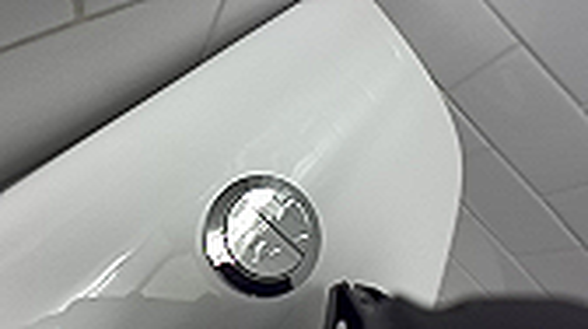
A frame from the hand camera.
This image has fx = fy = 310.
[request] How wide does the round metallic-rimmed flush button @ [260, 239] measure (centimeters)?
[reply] 6.0cm or so.
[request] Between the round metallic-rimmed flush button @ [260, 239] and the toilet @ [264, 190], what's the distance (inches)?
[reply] Around 1.0in.
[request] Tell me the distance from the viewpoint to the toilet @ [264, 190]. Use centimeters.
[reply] Around 16.7cm.
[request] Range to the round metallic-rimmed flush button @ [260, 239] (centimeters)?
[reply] It's roughly 15.6cm from the lens.
